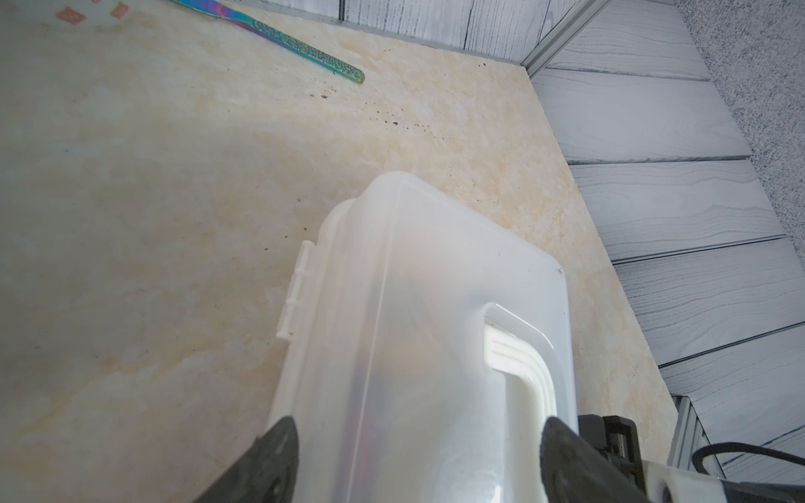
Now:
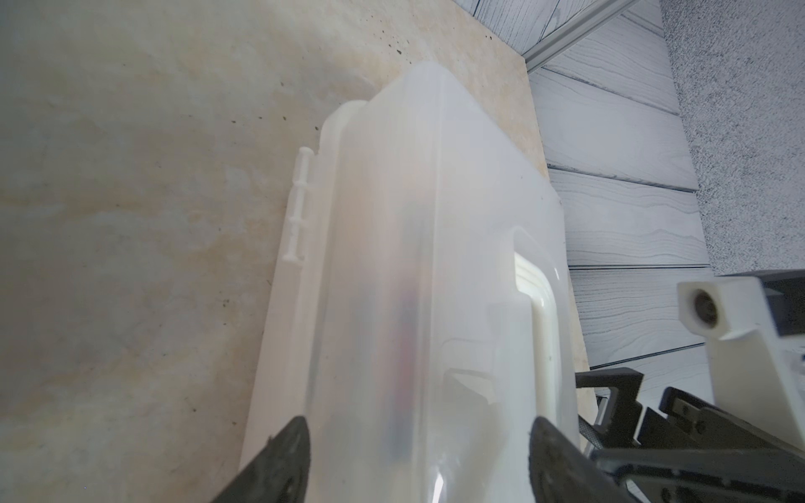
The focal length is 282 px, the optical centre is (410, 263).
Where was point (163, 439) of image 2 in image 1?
out of view
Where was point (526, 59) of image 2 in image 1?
[526, 66]
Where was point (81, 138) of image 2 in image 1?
[165, 307]
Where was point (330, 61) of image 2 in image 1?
[335, 161]
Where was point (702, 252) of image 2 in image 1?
[772, 222]
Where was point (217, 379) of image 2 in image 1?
hidden
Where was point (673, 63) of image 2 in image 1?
[692, 27]
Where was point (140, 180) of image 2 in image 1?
[207, 324]
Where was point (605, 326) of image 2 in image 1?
[669, 319]
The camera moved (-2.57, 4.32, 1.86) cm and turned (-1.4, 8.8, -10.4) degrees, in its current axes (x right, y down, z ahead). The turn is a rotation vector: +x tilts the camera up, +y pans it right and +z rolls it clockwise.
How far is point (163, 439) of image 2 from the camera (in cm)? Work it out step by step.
In image 1: out of view, so can't triangulate
Estimated depth ≈ 12.8 cm
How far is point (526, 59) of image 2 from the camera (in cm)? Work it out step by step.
In image 1: (526, 66)
Lens distortion: small, but non-square pixels can throw off triangulation
Estimated depth ≈ 56.7 cm
